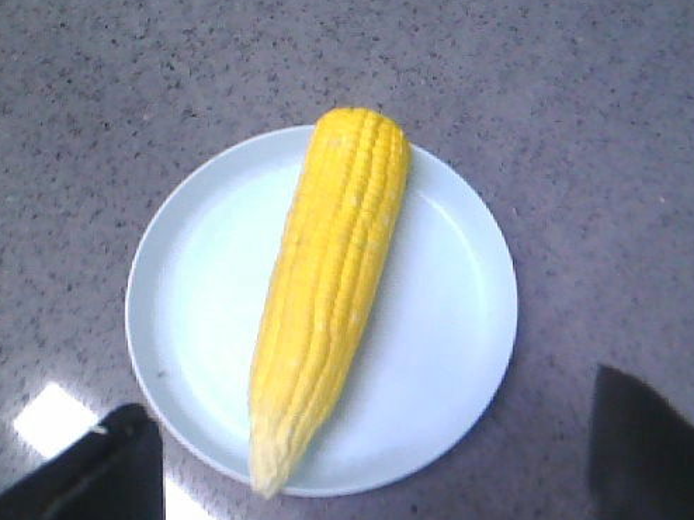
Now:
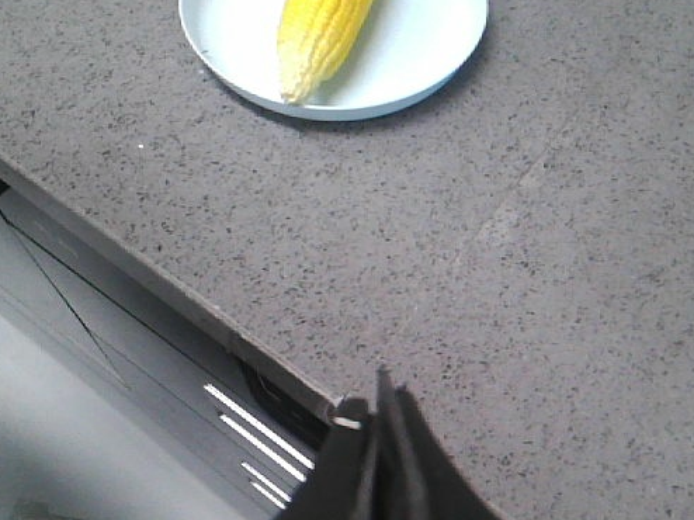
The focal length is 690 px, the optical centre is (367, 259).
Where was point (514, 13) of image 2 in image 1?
[552, 282]
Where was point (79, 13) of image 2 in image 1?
[8, 290]
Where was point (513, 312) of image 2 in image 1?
out of view
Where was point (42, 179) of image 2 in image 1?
out of view
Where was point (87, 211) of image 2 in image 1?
out of view
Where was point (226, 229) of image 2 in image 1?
out of view
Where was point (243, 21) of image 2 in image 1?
[212, 307]
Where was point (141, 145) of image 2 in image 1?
hidden
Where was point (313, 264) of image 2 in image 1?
out of view
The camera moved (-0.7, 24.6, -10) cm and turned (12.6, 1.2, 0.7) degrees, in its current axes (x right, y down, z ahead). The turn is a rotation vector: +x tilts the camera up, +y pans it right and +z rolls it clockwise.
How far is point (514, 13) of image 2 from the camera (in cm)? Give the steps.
In image 1: (552, 282)
Lens distortion: small
Corrected for the turn = (552, 282) rotated by (-12.6, -1.2, -0.7) degrees = (543, 435)
Disparity in y = 435 − 13 = 422 px
Pixels from centre = 435 − 259 = 176 px
Depth = (focal length × move down − pixels from centre × move ahead) ÷ disparity = (690 × 24.6 − 176 × (-10)) ÷ 422 = (16974 − (-1760)) ÷ 422 = 18734 ÷ 422 = 44.4 cm
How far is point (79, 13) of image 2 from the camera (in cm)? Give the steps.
In image 1: (8, 290)
Lens distortion: small
Corrected for the turn = (8, 290) rotated by (-12.6, -1.2, -0.7) degrees = (-23, 452)
Disparity in y = 452 − 13 = 439 px
Pixels from centre = 452 − 259 = 193 px
Depth = (focal length × move down − pixels from centre × move ahead) ÷ disparity = (690 × 24.6 − 193 × (-10)) ÷ 439 = (16974 − (-1930)) ÷ 439 = 18904 ÷ 439 = 43.1 cm
